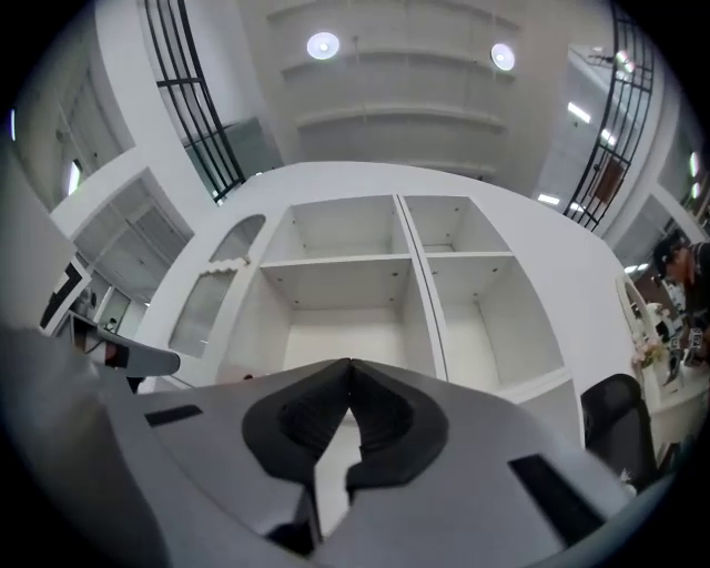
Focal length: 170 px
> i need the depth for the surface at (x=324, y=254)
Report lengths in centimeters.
75.0
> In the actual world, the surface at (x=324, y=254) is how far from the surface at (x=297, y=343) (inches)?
15.8
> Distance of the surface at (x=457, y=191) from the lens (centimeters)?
107.0
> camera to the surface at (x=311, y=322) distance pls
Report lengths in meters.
0.571
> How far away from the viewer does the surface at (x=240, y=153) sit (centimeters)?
305.3
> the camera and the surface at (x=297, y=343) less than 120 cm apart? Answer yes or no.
Yes.
